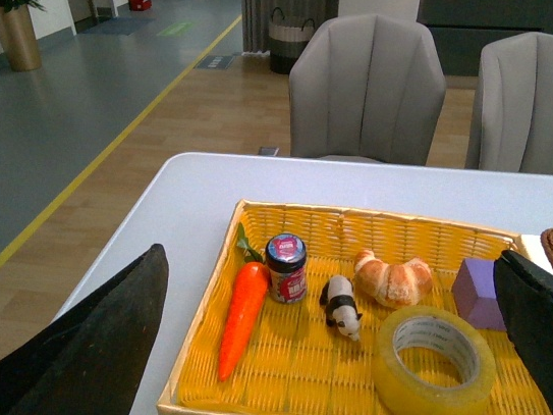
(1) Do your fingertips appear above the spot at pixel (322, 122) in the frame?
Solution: no
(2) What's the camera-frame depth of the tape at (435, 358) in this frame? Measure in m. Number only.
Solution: 0.443
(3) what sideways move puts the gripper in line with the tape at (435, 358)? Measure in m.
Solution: right: 0.151
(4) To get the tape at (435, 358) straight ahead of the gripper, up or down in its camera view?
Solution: down
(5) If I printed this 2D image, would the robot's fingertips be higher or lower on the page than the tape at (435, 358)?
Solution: higher
